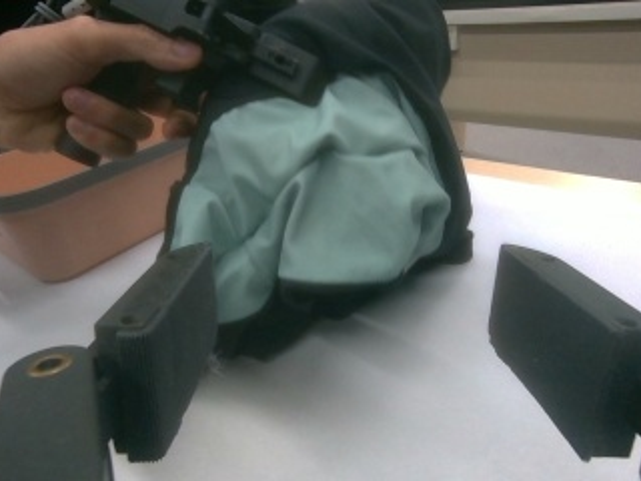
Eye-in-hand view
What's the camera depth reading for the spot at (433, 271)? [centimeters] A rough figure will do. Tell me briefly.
The distance between the lens and the spot at (433, 271) is 34 centimetres.

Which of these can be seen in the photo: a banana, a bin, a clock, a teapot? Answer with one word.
Bin

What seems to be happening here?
Someone appears to be handling a piece of fabric over a white table using hand-held gripper equipment.

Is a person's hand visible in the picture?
Yes, at the upper left.

